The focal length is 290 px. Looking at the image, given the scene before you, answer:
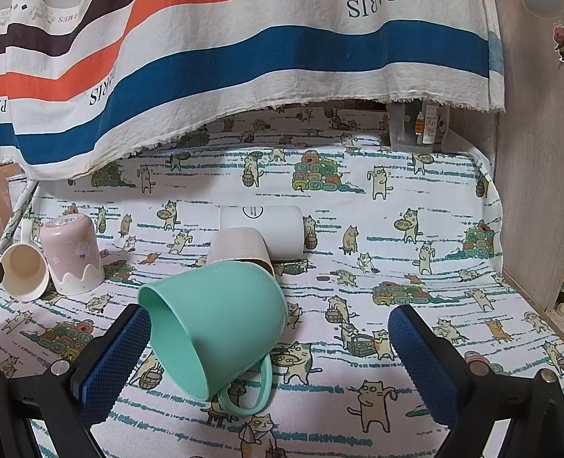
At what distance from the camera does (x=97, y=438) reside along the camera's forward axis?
0.130m

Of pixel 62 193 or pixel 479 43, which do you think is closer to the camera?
pixel 479 43

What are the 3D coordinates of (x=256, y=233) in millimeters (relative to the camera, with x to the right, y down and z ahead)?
(-31, 6, 348)

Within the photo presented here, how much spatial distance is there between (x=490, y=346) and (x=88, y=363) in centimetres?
31.3

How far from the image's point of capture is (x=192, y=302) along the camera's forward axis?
0.549 ft

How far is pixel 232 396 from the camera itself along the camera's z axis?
0.187 m

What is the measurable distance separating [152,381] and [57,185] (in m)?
0.533

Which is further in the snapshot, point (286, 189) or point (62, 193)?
point (62, 193)

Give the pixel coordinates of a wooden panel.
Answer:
(542, 170)

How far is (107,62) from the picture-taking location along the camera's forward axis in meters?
0.382

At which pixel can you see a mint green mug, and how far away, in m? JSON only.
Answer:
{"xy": [219, 324], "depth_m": 0.167}

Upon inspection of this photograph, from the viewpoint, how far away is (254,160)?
43.8cm

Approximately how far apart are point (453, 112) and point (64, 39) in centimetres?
83.7

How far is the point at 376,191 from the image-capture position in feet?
1.382

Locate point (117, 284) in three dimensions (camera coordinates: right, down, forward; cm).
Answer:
(-22.1, 7.6, 33.7)

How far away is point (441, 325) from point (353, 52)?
0.407 meters

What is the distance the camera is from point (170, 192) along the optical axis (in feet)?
1.530

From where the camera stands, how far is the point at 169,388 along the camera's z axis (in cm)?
19.0

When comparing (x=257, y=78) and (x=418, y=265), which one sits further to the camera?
(x=418, y=265)
